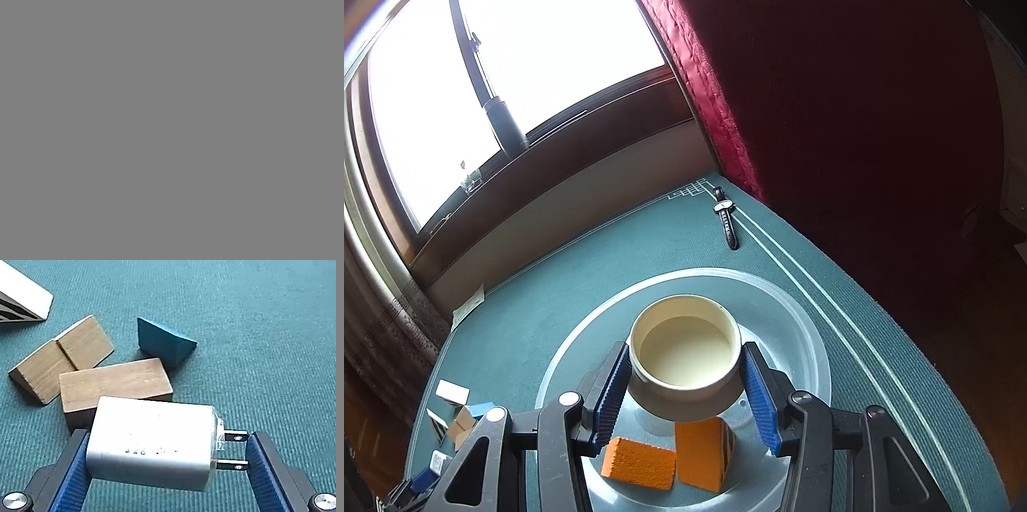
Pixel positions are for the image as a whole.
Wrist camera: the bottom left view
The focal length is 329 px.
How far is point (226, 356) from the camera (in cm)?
21.4
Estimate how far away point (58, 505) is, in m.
0.077
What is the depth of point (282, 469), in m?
0.092
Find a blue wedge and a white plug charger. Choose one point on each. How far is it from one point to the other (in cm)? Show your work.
Blue wedge: pixel (166, 348), depth ≈ 19.7 cm
White plug charger: pixel (153, 451), depth ≈ 10.4 cm
Offset across the image ≈ 3.5 cm
Depth offset = 19.7 − 10.4 = 9.3 cm
Total distance = √(offset across the image² + depth offset²) = √(3.5² + 9.3²) = 9.9 cm
